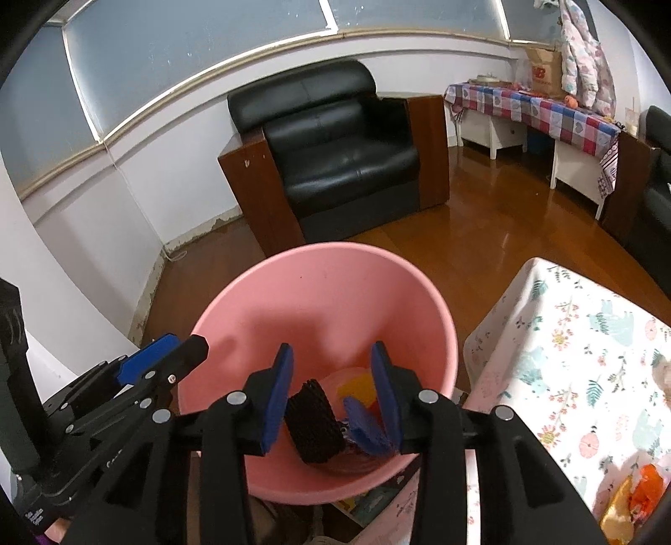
Prompt: Camera-to-spot at pixel (254, 422) range? Give it in millimetres. Answer in JSON.
Response: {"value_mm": 70}

Prompt: Estimate the depth separation of the spot at pixel (413, 237) relative to the spot at pixel (223, 168). Give it in millimetres. Answer in JSON.
Response: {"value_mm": 265}

Prompt: Camera distance of the spot at pixel (404, 126)? Give it in millimetres. Answer in JSON.
Response: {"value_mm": 874}

